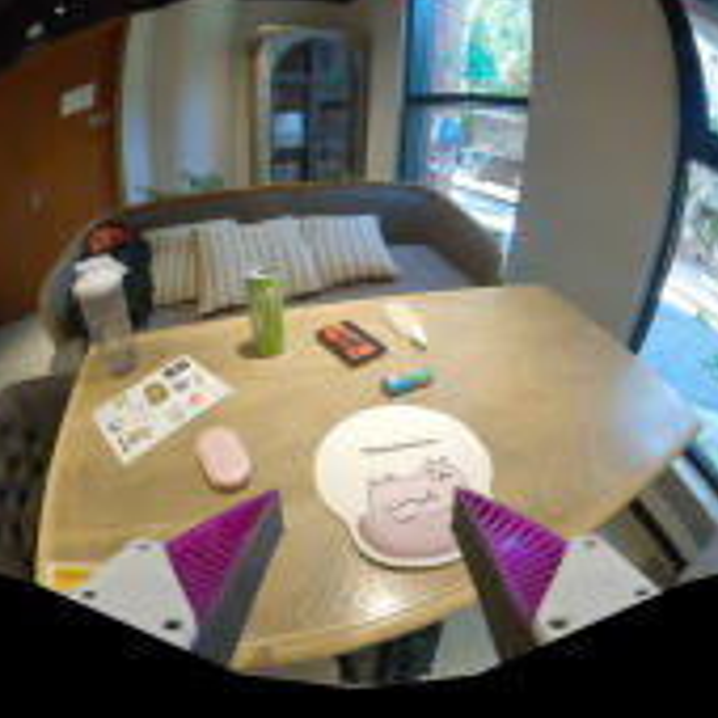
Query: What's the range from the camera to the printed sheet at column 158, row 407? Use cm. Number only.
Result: 51.9
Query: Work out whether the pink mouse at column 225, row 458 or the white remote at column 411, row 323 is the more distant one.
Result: white remote
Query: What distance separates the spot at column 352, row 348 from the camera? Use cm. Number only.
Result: 64.2
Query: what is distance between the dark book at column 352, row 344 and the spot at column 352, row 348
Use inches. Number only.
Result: 0.6
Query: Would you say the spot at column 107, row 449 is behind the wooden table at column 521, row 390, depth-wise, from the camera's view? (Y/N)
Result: N
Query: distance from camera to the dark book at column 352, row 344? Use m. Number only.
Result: 0.654
